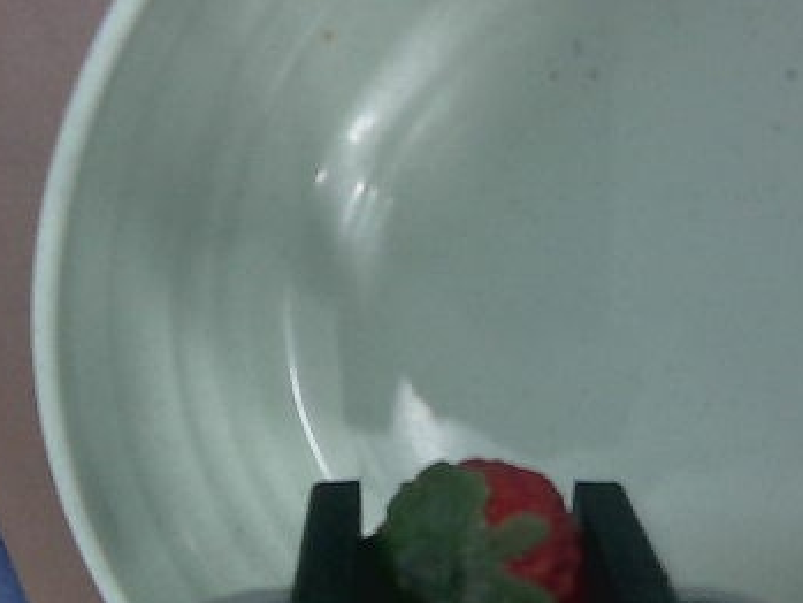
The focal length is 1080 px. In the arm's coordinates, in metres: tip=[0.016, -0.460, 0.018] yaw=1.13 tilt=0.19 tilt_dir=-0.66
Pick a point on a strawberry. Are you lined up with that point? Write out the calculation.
Strawberry: pixel (475, 597)
Spot straight below the gripper: (470, 548)
Error right in the image ≈ 0.000 m
Error up in the image ≈ 0.013 m (as if seen from straight overhead; perspective puts the point's pixel below the landing spot)
Image right, in the arm's axes = (cos(yaw), sin(yaw)) = (cos(1.13), sin(1.13)) = (0.427, 0.904)
Image up, in the arm's axes = (-sin(yaw), cos(yaw)) = (-0.904, 0.427)
Move = error right · image right + error up · image up = 0.000 · (0.427, 0.904) + 0.013 · (-0.904, 0.427) = (-0.012, 0.006) m
Target = tip + move = (0.016, -0.460) + (-0.012, 0.006) = (0.004, -0.454) m
Length of the move = √((-0.012)² + 0.006²) = 0.013 m
Lined up (within 0.02 m)? 0.013 < 0.02, so yes
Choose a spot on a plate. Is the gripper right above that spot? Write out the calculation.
Plate: pixel (576, 109)
Spot straight below the gripper: (470, 548)
Error right in the image ≈ 0.014 m
Error up in the image ≈ 0.063 m
Image right, in the arm's axes = (cos(yaw), sin(yaw)) = (cos(1.13), sin(1.13)) = (0.427, 0.904)
Image up, in the arm's axes = (-sin(yaw), cos(yaw)) = (-0.904, 0.427)
Move = error right · image right + error up · image up = 0.014 · (0.427, 0.904) + 0.063 · (-0.904, 0.427) = (-0.051, 0.040) m
Target = tip + move = (0.016, -0.460) + (-0.051, 0.040) = (-0.035, -0.420) m
Length of the move = √((-0.051)² + 0.040²) = 0.065 m
Lined up (within 0.02 m)? 0.065 ≥ 0.02, so no
